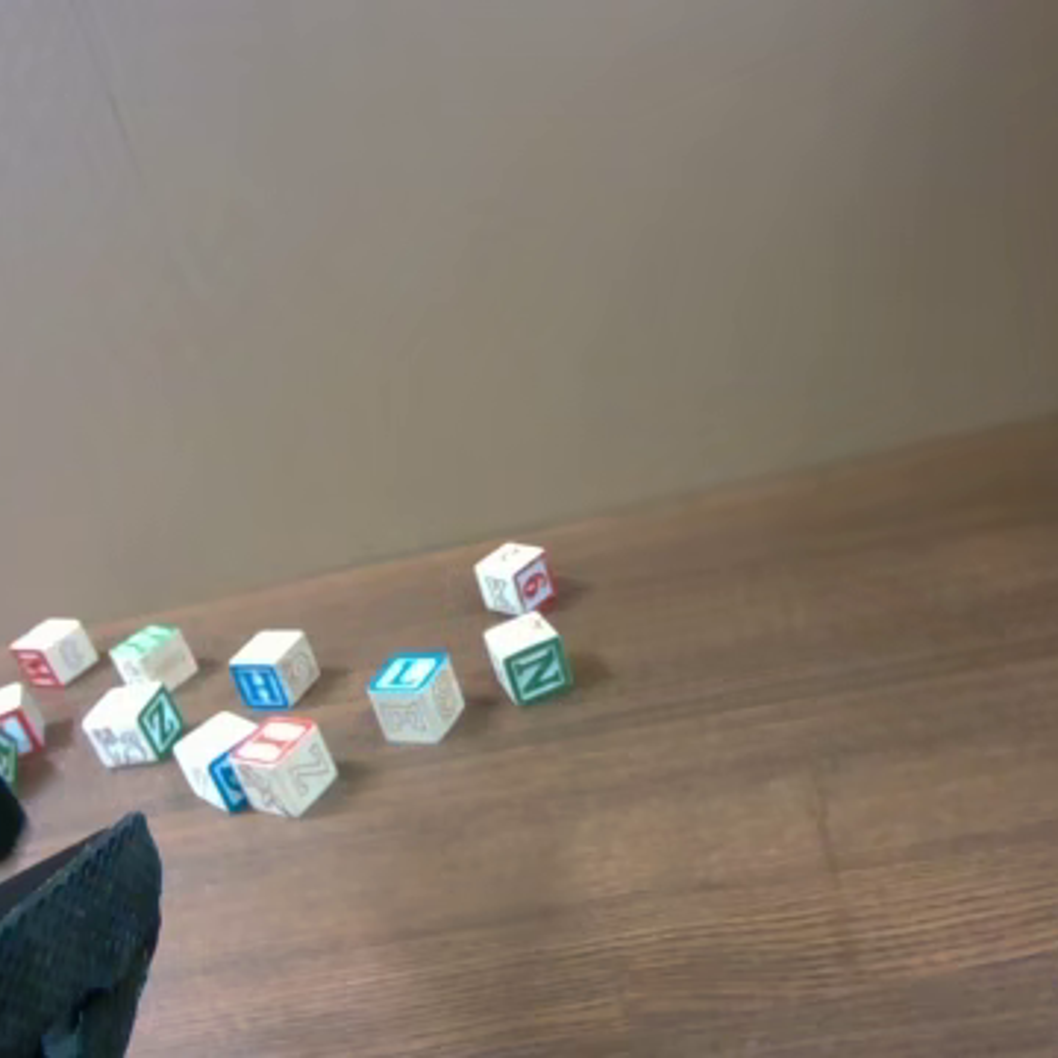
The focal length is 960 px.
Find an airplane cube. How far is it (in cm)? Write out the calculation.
Pixel: (271, 665)
Edge pixels: (235, 685), (312, 655)
Apparent span = sqrt((312 - 235)^2 + (685 - 655)^2) = 83 px
Real span ≈ 4.1 cm
Depth = focal length * real span / apparent span = 960 * 4.1 / 83 = 47.4 cm
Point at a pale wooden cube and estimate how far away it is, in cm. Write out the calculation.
Pixel: (286, 765)
Edge pixels: (262, 723), (305, 810)
Apparent span = sqrt((305 - 262)^2 + (810 - 723)^2) = 97 px
Real span ≈ 4.4 cm
Depth = focal length * real span / apparent span = 960 * 4.4 / 97 = 43.5 cm
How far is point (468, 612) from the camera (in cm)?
55.3
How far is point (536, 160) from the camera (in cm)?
55.6
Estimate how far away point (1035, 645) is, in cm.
41.5
